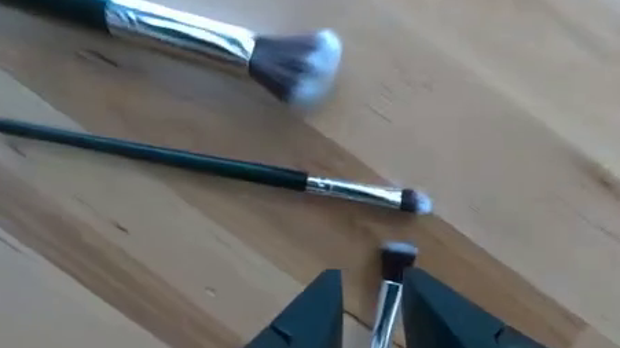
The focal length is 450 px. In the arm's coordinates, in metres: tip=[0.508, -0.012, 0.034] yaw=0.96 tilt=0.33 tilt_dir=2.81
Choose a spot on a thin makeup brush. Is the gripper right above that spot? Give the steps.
Thin makeup brush: at (403, 200)
Going straight down, the gripper lands at: (377, 262)
Offset right in the image ≈ 0.008 m
Offset up in the image ≈ 0.019 m
Image right, in the arm's axes = (cos(yaw), sin(yaw)) = (cos(0.96), sin(0.96)) = (0.574, 0.819)
Image up, in the arm's axes = (-sin(yaw), cos(yaw)) = (-0.819, 0.574)
Move = offset right × image right + offset up × image up = 0.008 × (0.574, 0.819) + 0.019 × (-0.819, 0.574) = (-0.011, 0.017) m
New position = tip + move = (0.508, -0.012) + (-0.011, 0.017) = (0.497, 0.005) m
Length of the move = √((-0.011)² + 0.017²) = 0.02025 m
Lined up (within 0.02 m)? 0.02025 ≥ 0.02, so no
